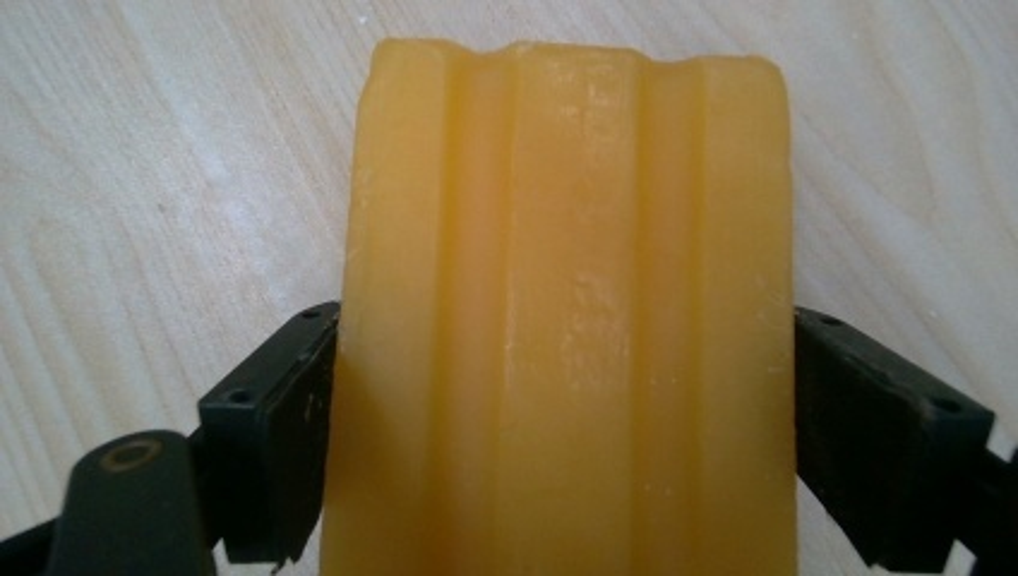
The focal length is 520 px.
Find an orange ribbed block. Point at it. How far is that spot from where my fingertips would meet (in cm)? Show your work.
Where the fingertips would meet: at (549, 318), depth ≈ 11.2 cm
Orange ribbed block: at (563, 438), depth ≈ 7.3 cm
Forward = object depth - fingertip depth = 7.3 - 11.2 = -3.9 cm
Right of the fingertips ≈ -0.1 cm
Down from the fingertips ≈ 1.5 cm
Total distance = sqrt(forward^2 + right^2 + down^2) = sqrt((-3.9)^2 + (-0.1)^2 + 1.5^2) = 4.2 cm
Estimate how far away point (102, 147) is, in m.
0.114
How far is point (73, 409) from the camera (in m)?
0.108
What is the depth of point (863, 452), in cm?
7.0
